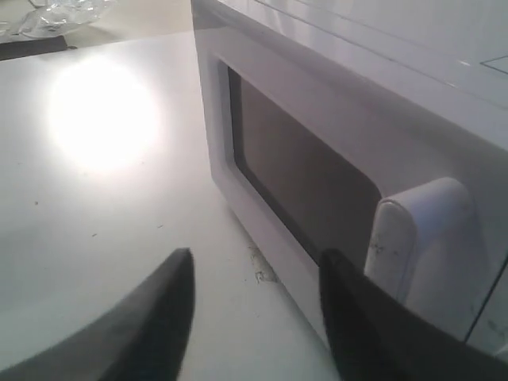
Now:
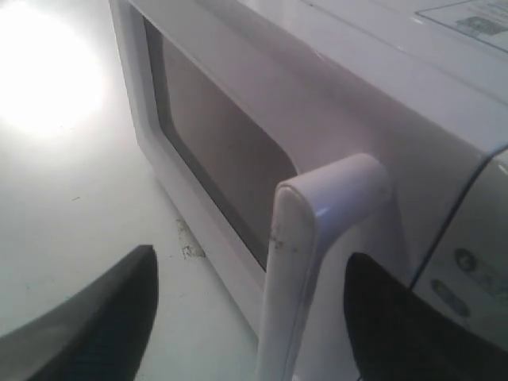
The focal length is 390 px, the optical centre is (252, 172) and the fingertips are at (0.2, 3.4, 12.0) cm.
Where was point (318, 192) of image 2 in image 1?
[414, 205]
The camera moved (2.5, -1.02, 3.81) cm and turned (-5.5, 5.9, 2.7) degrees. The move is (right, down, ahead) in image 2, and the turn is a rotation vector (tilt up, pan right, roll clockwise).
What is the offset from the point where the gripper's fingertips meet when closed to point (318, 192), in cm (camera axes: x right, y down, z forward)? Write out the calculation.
Same point in image 1: (414, 205)
Lens distortion: small
With the camera's turn undone = (414, 205) rotated by (5.5, -5.9, -2.7) degrees = (369, 161)
Parallax in x = 369 − 318 = 51 px
Pixels from centre = 369 − 252 = 117 px
Depth = (focal length × move right − pixels from centre × move ahead) / parallax = (390 × 2.5 − 117 × 3.81) / 51 = (975 − 445.77) / 51 = 529.23 / 51 = 10.4 cm
Right of the camera = (x − centre x) × depth / focal length = (318 − 252) × 10.4 / 390 = 1.8 cm
Down from the camera = (y − centre y) × depth / focal length = (192 − 172) × 10.4 / 390 = 0.5 cm
From the fingertips = (right, down, depth) − fingertips = (1.8, 0.5, 10.4) − (0.2, 3.4, 12.0) = (1.6, -2.9, -1.6) cm
Between the fingers? no
